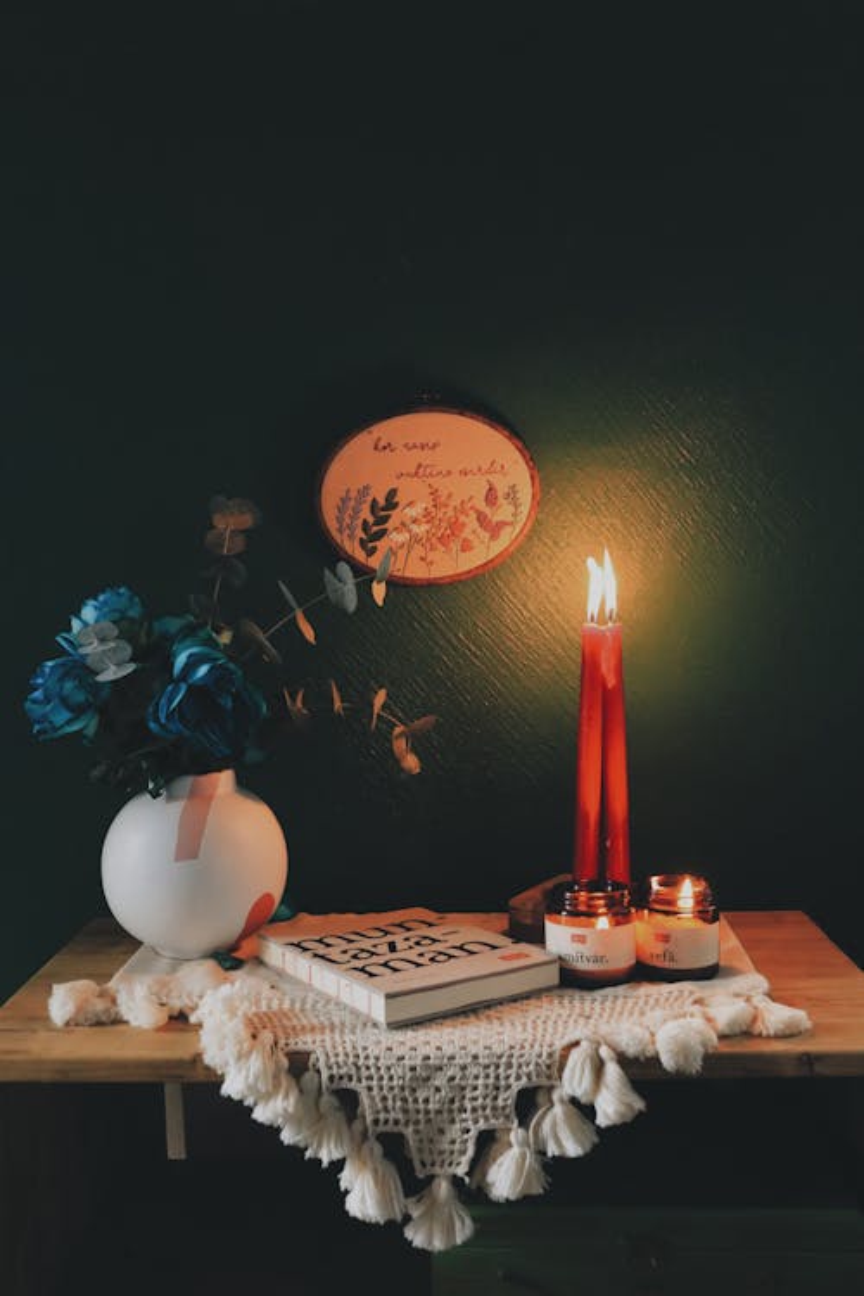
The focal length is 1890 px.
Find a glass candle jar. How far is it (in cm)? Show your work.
Location: (591, 933)
Endpoints: (586, 882), (598, 987)
Apparent size = √((598 - 586)² + (987 - 882)²) = 106 px
True size ≈ 7.8 cm
Depth = focal length × true size / apparent size = 1890 × 7.8 / 106 = 139.1 cm
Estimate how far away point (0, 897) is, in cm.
165.6
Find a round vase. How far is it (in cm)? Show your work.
Location: (194, 866)
Endpoints: (114, 916), (273, 814)
Apparent size = √((273 - 114)² + (916 - 814)²) = 189 px
True size ≈ 14.3 cm
Depth = focal length × true size / apparent size = 1890 × 14.3 / 189 = 143.0 cm
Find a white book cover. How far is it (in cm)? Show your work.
Location: (413, 966)
Endpoints: (258, 956), (559, 973)
Apparent size = √((559 - 258)² + (973 - 956)²) = 301 px
True size ≈ 22.0 cm
Depth = focal length × true size / apparent size = 1890 × 22.0 / 301 = 138.1 cm
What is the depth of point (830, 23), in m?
1.590
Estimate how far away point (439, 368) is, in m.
1.612
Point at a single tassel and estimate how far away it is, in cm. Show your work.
Location: (375, 1188)
Endpoints: (370, 1139), (379, 1222)
Apparent size = √((379 - 370)² + (1222 - 1139)²) = 83 px
True size ≈ 5.6 cm
Depth = focal length × true size / apparent size = 1890 × 5.6 / 83 = 127.5 cm
